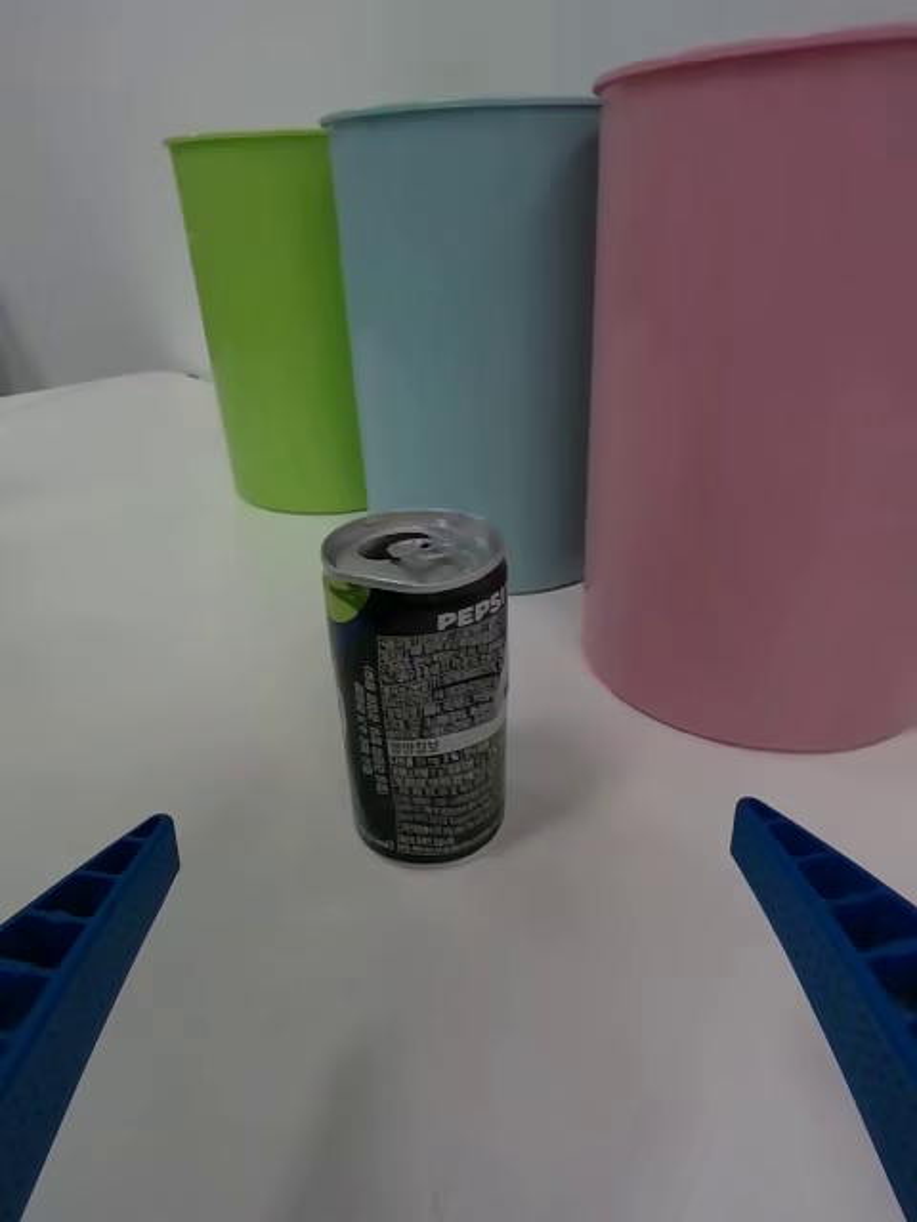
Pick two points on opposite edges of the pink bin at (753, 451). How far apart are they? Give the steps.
Actual size ≈ 22.3 cm
Edge pixels: (750, 46), (750, 745)
Size in pixels = 745 − 46 = 699 px
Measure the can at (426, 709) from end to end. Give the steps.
Actual size ≈ 11.1 cm
Edge pixels: (409, 513), (440, 861)
Size in pixels = √((440 − 409)² + (861 − 513)²) = 349 px
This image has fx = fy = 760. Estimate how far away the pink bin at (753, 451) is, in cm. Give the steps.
Depth = focal length × actual size / size in pixels = 760 × 22.3 / 699 = 24.2 cm
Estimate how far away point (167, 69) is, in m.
0.723
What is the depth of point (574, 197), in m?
0.310
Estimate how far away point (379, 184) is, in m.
0.321
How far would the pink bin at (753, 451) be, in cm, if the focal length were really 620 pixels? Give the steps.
Depth = focal length × actual size / size in pixels = 620 × 22.3 / 699 = 19.8 cm
